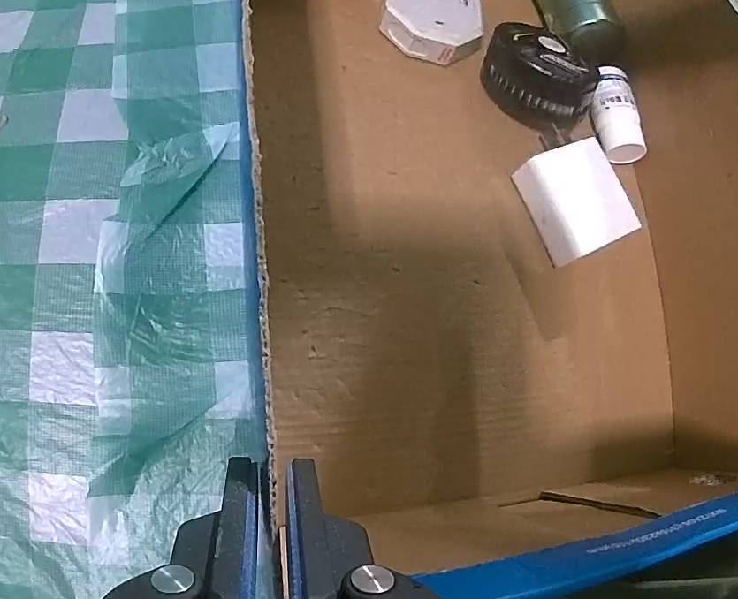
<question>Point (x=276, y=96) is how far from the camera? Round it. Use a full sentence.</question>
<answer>Point (x=276, y=96) has a depth from the camera of 24 centimeters.</answer>
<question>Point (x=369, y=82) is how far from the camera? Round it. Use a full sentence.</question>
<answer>Point (x=369, y=82) has a depth from the camera of 25 centimeters.</answer>
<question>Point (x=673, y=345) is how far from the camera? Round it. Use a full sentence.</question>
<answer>Point (x=673, y=345) has a depth from the camera of 26 centimeters.</answer>
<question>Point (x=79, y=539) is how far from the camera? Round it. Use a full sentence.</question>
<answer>Point (x=79, y=539) has a depth from the camera of 18 centimeters.</answer>
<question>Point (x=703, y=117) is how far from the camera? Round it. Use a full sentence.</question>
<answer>Point (x=703, y=117) has a depth from the camera of 23 centimeters.</answer>
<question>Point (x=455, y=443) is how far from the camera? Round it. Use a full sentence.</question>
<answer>Point (x=455, y=443) has a depth from the camera of 23 centimeters.</answer>
